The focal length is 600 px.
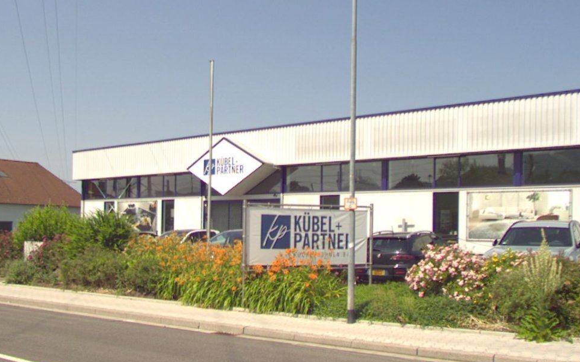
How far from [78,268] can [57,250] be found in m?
2.47

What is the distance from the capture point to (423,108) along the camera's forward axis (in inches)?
1118

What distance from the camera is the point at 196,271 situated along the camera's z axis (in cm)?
1320

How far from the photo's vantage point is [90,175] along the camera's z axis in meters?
42.0

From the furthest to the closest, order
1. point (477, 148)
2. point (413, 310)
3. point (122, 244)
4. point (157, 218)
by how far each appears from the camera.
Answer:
1. point (157, 218)
2. point (477, 148)
3. point (122, 244)
4. point (413, 310)

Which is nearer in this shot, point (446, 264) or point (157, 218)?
point (446, 264)

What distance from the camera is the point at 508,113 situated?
26372 mm

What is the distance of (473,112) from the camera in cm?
2715

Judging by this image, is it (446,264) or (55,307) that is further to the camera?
(55,307)

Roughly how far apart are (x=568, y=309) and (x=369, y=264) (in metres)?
4.69

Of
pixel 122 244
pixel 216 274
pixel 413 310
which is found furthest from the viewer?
pixel 122 244

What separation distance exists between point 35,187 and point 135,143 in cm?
2031

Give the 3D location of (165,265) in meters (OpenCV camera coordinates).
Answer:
(-2.91, 1.91, 13.65)

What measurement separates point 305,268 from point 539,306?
164 inches

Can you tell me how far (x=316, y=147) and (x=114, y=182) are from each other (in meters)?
20.7

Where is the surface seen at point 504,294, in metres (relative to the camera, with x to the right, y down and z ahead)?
(3.53, 1.84, 10.32)

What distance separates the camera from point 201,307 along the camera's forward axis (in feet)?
40.2

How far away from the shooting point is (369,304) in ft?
36.0

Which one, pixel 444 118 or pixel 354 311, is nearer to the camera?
pixel 354 311

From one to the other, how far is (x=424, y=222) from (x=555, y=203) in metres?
5.44

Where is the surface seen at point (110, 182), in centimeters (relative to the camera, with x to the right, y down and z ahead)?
(-1386, 9, 4488)

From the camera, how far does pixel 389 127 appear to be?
1154 inches

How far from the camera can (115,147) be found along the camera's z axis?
133ft
